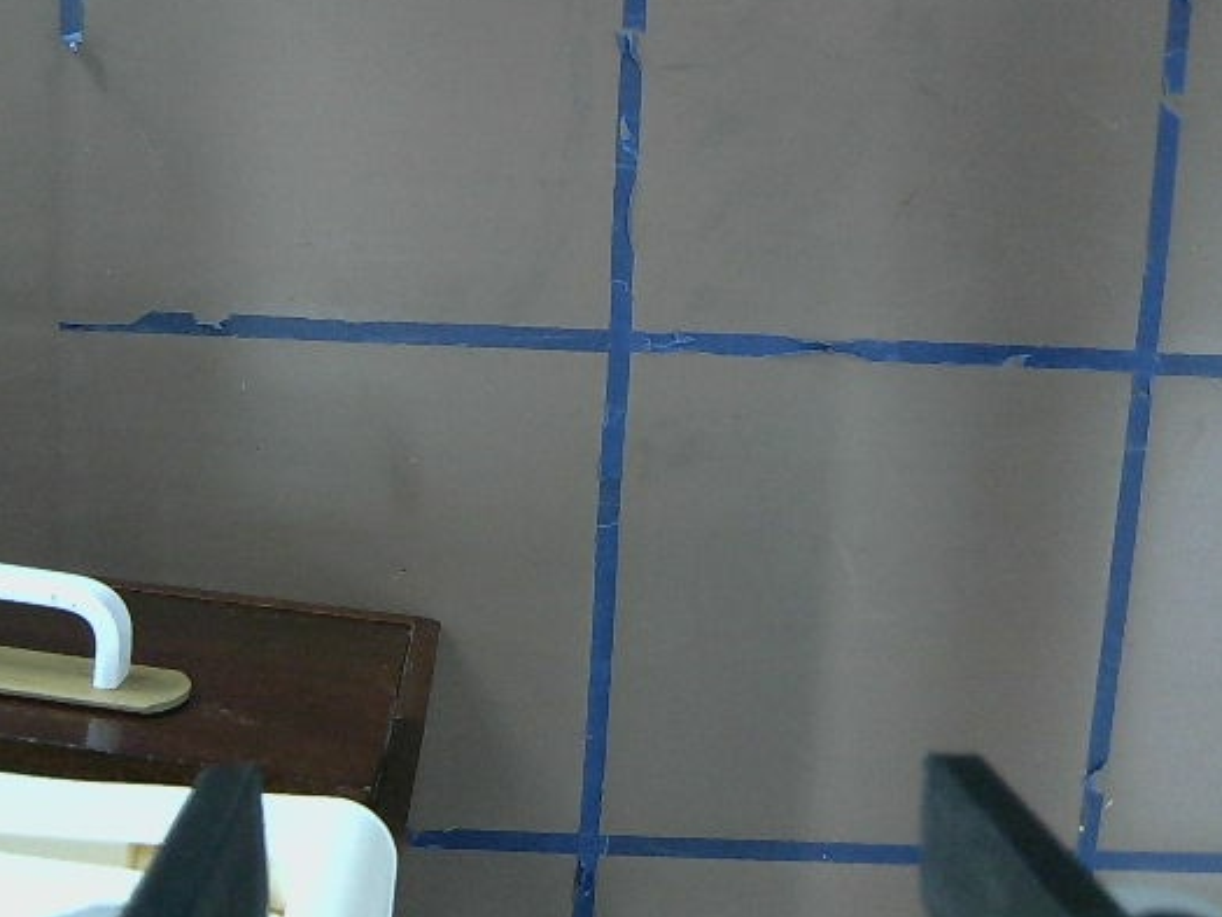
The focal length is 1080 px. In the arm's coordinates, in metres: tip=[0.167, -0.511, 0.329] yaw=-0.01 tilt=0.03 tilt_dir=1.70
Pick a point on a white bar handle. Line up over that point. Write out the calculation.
White bar handle: pixel (75, 593)
Where the gripper would land: (537, 480)
Offset right in the picture ~ -0.146 m
Offset up in the picture ~ -0.011 m
Picture right, in the arm's axes = (cos(yaw), sin(yaw)) = (cos(-0.01), sin(-0.01)) = (1.000, -0.010)
Picture up, in the arm's axes = (-sin(yaw), cos(yaw)) = (0.010, 1.000)
Move = offset right * picture right + offset up * picture up = -0.146 * (1.000, -0.010) + (-0.011) * (0.010, 1.000) = (-0.146, -0.010) m
Target = tip + move = (0.167, -0.511) + (-0.146, -0.010) = (0.021, -0.521) m
Distance to move = sqrt((-0.146)**2 + (-0.010)**2) = 0.146 m
Lined up to begin with (within 0.02 m)? 0.146 >= 0.02, so no
